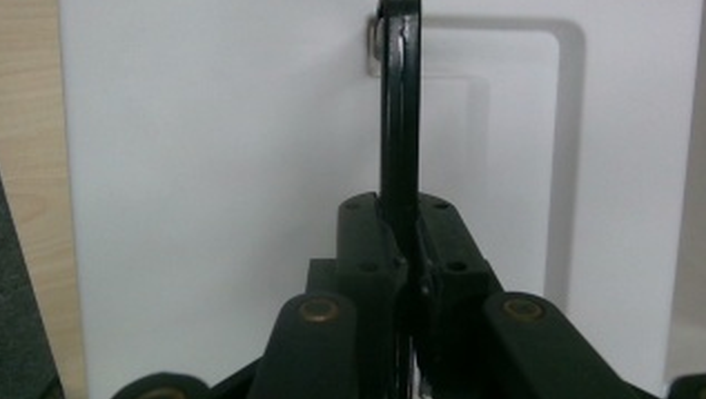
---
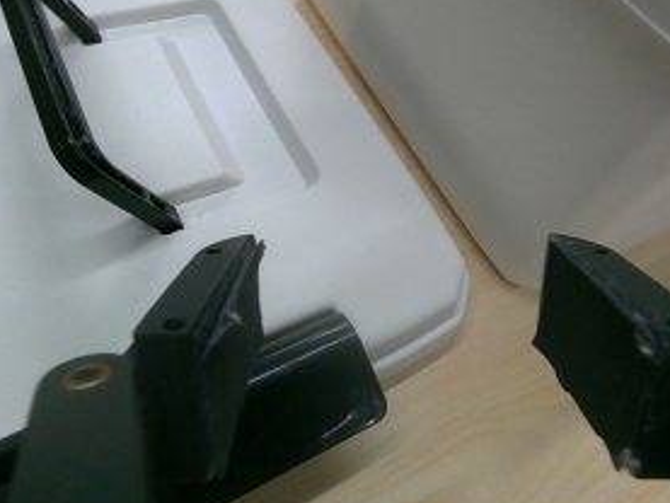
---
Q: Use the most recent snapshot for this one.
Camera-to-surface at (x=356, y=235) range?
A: Approximately 18.2 cm.
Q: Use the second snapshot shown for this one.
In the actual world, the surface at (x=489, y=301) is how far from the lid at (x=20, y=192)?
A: Approximately 17.1 cm.
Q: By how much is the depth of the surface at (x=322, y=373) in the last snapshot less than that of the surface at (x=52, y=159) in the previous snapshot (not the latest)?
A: 15.7 cm.
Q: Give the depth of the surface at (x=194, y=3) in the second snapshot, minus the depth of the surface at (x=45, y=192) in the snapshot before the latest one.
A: -7.7 cm.
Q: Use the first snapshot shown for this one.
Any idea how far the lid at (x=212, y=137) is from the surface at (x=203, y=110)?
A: Approximately 0.9 cm.
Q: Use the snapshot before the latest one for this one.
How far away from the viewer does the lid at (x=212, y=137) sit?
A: Approximately 16.2 cm.
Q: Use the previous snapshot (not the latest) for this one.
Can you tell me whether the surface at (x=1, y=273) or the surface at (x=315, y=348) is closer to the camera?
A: The surface at (x=315, y=348).
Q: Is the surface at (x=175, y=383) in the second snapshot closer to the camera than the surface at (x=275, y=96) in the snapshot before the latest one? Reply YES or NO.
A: YES.
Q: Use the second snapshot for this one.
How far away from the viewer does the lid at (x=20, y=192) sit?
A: Approximately 16.7 cm.
